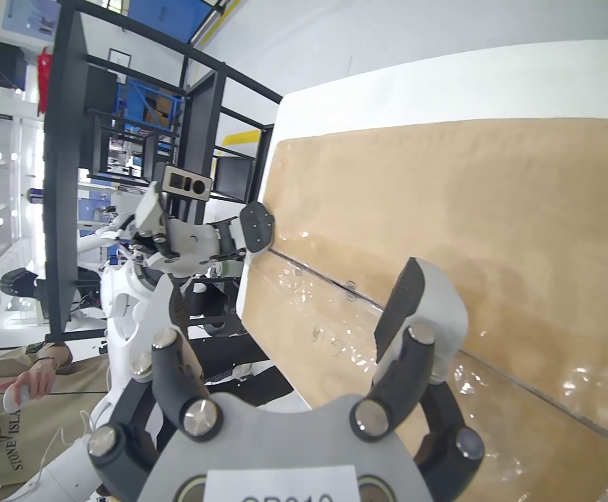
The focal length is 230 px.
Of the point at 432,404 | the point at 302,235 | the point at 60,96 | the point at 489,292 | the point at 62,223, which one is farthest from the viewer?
the point at 62,223

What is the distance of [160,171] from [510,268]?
0.330 metres

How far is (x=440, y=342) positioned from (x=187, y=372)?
8.4cm

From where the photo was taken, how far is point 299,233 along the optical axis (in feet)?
0.681

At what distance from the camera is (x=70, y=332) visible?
1.912 ft

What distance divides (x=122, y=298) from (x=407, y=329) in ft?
1.141

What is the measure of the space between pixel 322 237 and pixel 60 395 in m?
0.912

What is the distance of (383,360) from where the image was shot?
77mm

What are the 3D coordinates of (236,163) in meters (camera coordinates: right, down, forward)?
(-0.410, -0.606, 1.591)

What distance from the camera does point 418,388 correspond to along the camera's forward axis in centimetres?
6.2

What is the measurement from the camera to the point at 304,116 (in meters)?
0.483

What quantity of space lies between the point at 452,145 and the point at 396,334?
110 millimetres

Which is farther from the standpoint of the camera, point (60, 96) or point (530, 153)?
point (60, 96)

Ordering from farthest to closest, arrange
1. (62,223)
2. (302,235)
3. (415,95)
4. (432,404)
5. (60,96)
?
(62,223) → (60,96) → (415,95) → (302,235) → (432,404)

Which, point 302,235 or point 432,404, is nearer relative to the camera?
point 432,404

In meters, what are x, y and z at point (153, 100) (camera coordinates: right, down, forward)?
(-1.705, -1.819, 2.637)

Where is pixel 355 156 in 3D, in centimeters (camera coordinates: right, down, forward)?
(4.5, -7.0, 16.8)

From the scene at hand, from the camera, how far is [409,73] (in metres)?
0.303

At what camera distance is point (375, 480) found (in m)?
0.046

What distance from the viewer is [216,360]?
815 mm

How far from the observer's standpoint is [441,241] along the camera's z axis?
4.40 inches

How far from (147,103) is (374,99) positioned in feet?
10.878

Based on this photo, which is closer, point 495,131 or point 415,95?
point 495,131
